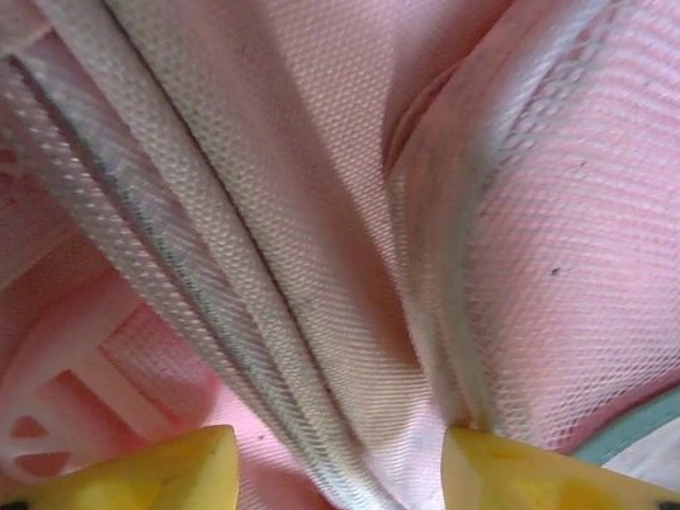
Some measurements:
1. what is distance of the spot at [447, 182] to the camera
a) 12.3 centimeters
b) 7.8 centimeters
b) 7.8 centimeters
2. In this photo, does the spot at [424, 482] lie less than 7 centimeters from the point the shot was taken from?
a) No
b) Yes
a) No
3. What distance separates the spot at [157, 220] from the camera?
a) 7.1 centimeters
b) 12.3 centimeters
c) 21.5 centimeters
a) 7.1 centimeters
4. Can you tell how far the spot at [628, 414] is from the camera?
a) 88.3 centimeters
b) 21.9 centimeters
c) 44.0 centimeters
d) 10.9 centimeters
d) 10.9 centimeters
5. Need depth of the spot at [491, 179] from the camera.
a) 7.6 centimeters
b) 14.9 centimeters
a) 7.6 centimeters
6. Is the spot at [382, 192] more distant from the camera than 10 centimeters?
a) Yes
b) No
b) No
